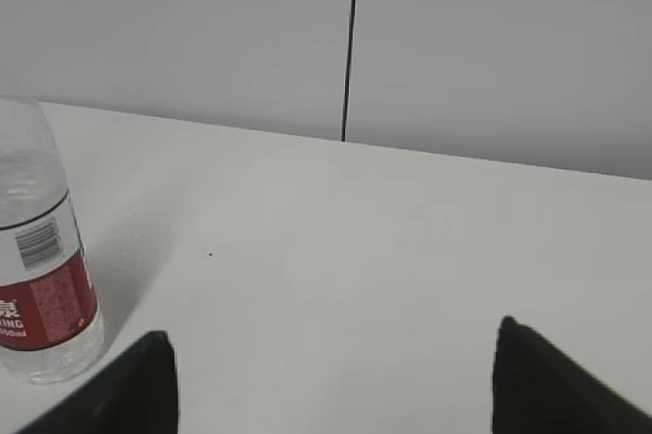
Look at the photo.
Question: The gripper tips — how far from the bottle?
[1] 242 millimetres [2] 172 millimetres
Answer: 1

